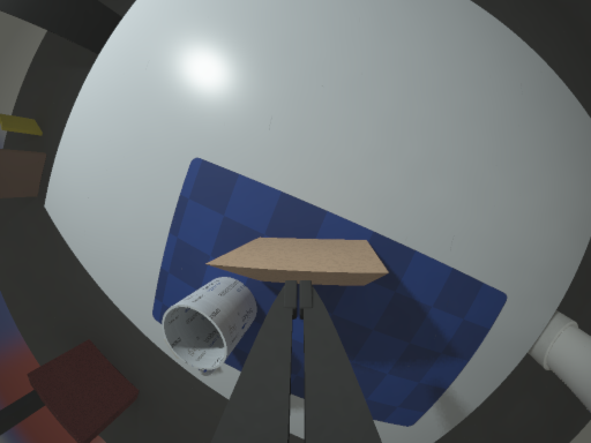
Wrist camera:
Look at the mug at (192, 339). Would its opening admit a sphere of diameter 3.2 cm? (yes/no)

yes

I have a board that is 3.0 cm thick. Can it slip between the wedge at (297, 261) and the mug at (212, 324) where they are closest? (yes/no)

no

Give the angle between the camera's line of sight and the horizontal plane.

approximately 79 degrees

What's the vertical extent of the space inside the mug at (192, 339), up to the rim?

approximately 8.2 cm

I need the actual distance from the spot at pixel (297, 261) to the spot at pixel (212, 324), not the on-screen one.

approximately 18.3 cm

